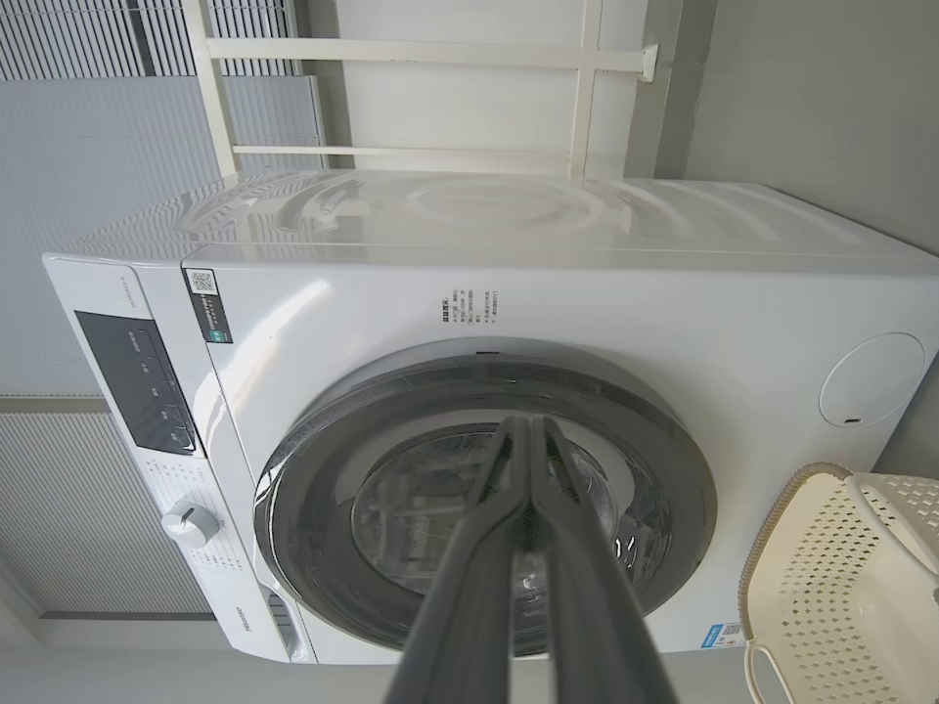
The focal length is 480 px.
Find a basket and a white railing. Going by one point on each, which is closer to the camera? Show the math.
Basket: at (909, 607), depth ≈ 50.2 cm
White railing: at (582, 60), depth ≈ 94.5 cm
Comparison: 50.2 < 94.5
Closer: basket
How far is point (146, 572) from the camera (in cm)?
172.4
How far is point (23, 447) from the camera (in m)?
1.42
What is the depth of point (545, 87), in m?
1.01
